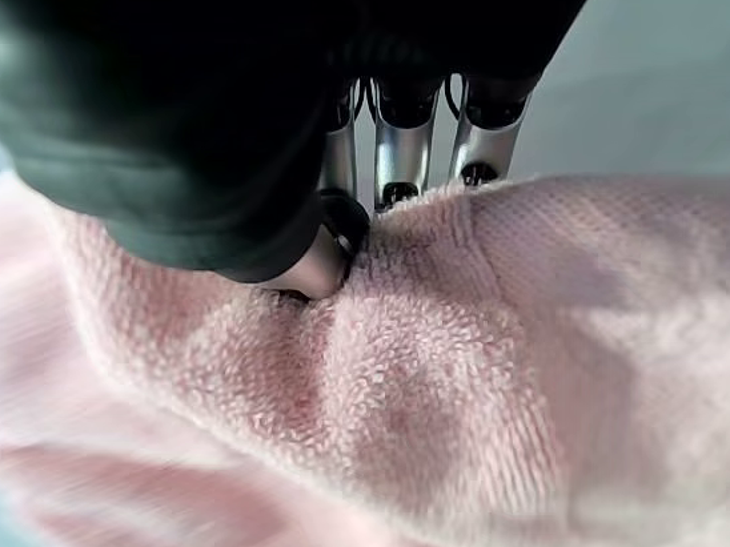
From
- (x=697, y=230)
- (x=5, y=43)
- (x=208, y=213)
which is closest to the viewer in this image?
(x=5, y=43)

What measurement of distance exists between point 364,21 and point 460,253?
5.1 cm

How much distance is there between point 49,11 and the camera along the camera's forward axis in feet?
0.129

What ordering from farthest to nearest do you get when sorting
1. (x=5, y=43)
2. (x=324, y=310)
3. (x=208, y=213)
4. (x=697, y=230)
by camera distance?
(x=697, y=230)
(x=324, y=310)
(x=208, y=213)
(x=5, y=43)

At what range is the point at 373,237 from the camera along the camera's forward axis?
9.6 centimetres

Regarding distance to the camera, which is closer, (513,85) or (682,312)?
(513,85)

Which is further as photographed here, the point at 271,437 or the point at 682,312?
the point at 682,312

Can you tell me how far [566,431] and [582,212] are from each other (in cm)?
6.3

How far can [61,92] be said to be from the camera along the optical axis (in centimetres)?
4.5

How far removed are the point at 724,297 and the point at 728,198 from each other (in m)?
0.029

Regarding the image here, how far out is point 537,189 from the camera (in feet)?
0.371

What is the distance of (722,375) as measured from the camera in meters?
0.130

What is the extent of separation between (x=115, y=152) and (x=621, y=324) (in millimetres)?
135

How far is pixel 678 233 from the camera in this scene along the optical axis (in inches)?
4.45

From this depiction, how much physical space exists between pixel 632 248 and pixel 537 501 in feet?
0.233

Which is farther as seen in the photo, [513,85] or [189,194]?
[513,85]

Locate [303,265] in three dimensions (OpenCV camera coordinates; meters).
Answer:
(-0.012, -0.001, 0.079)

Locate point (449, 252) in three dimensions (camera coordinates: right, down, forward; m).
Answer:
(0.019, -0.005, 0.097)

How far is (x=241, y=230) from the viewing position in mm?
69

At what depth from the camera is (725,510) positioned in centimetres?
14.8

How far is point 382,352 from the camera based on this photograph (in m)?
0.085

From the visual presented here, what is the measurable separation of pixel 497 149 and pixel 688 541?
0.166 meters

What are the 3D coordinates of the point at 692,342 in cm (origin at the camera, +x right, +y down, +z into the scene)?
(10.3, 2.2, 13.2)
